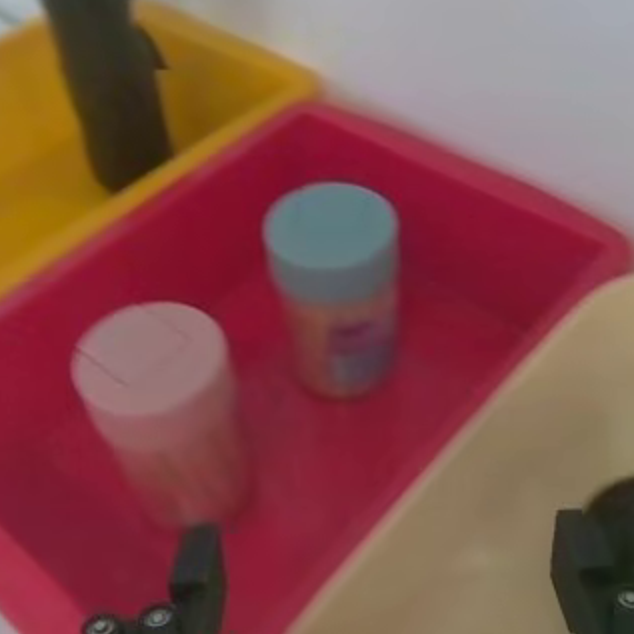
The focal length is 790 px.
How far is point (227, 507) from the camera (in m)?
0.30
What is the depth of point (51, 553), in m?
0.30
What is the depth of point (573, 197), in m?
0.33
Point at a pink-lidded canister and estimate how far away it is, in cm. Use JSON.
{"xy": [155, 385], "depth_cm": 24.7}
